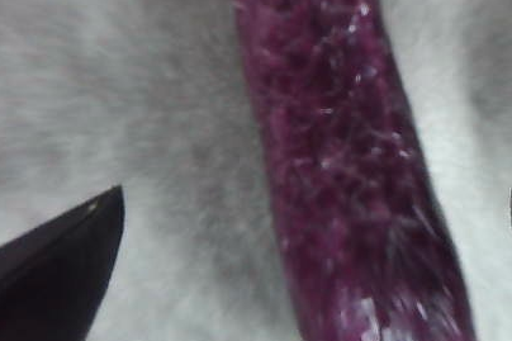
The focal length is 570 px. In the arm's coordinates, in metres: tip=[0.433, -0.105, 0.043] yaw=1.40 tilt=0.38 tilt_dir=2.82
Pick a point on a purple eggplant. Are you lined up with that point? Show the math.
Purple eggplant: at (377, 288)
Where the gripper would land: (319, 203)
Gap right in the image ≈ 0.012 m
Gap up in the image ≈ -0.017 m
Image right, in the arm's axes = (cos(yaw), sin(yaw)) = (cos(1.40), sin(1.40)) = (0.170, 0.985)
Image up, in the arm's axes = (-sin(yaw), cos(yaw)) = (-0.985, 0.170)
Move = gap right × image right + gap up × image up = 0.012 × (0.170, 0.985) + (-0.017) × (-0.985, 0.170) = (0.019, 0.009) m
Goal = tip + move = (0.433, -0.105) + (0.019, 0.009) = (0.452, -0.096) m
Distance to move = √(0.019² + 0.009²) = 0.021 m
Lined up (within 0.02 m)? 0.021 ≥ 0.02, so no
